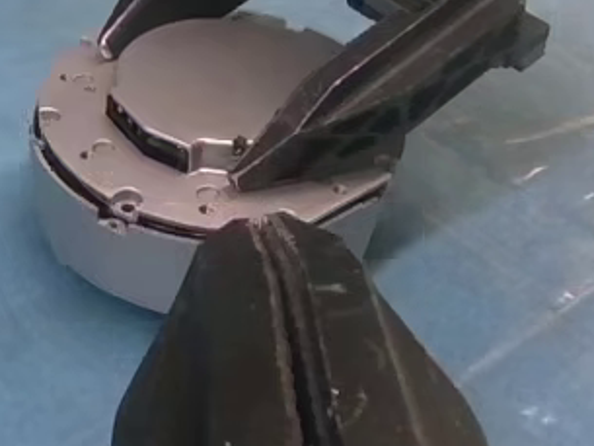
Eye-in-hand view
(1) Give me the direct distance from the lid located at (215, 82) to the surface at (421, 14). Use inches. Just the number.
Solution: 1.9
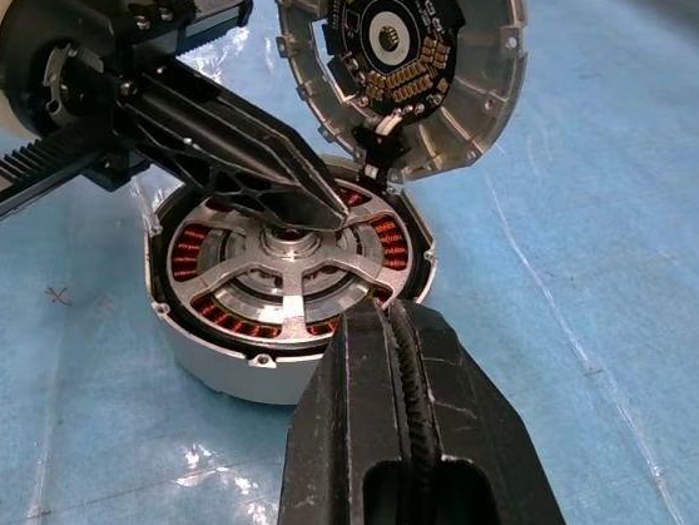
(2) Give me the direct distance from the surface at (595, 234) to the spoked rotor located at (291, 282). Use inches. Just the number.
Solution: 5.9
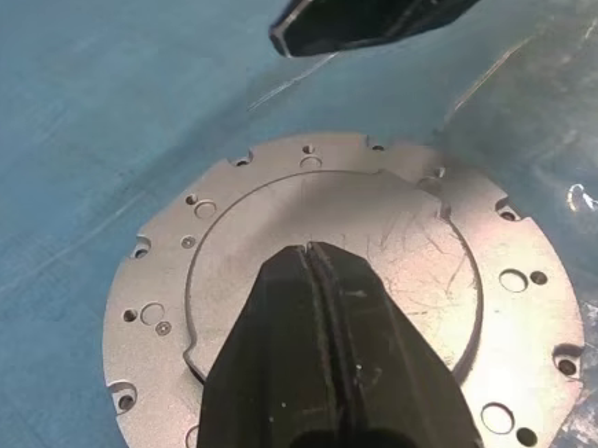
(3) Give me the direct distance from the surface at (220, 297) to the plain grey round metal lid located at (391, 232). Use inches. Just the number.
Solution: 1.6
